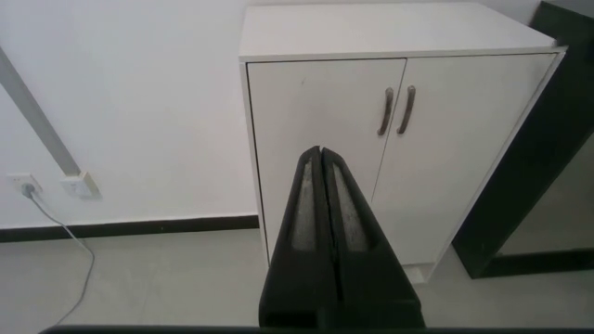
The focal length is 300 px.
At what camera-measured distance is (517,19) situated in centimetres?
63.3

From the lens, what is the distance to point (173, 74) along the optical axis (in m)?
0.645

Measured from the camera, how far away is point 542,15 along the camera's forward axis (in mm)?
603

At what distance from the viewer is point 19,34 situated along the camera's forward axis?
0.577 metres

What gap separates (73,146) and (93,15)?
33.9cm

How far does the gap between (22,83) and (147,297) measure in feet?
1.944

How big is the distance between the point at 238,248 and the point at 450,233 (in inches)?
23.55

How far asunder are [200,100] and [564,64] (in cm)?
72.0

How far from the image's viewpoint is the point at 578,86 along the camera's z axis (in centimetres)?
53.7

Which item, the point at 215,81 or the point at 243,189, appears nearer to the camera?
the point at 215,81

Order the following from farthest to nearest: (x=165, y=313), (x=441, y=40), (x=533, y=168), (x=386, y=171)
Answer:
(x=165, y=313), (x=533, y=168), (x=386, y=171), (x=441, y=40)

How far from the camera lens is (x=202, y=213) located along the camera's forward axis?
950 millimetres

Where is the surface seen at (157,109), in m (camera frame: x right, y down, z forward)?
(-0.313, -0.142, 0.697)

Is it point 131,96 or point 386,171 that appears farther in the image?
point 131,96

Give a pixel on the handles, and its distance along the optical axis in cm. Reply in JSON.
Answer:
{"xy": [406, 109], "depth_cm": 45.6}

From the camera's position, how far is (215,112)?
0.711 meters

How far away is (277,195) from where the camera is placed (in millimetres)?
553

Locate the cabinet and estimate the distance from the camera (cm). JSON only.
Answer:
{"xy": [399, 37], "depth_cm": 43.3}

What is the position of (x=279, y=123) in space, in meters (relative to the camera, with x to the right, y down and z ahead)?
(-0.022, -0.070, 0.449)
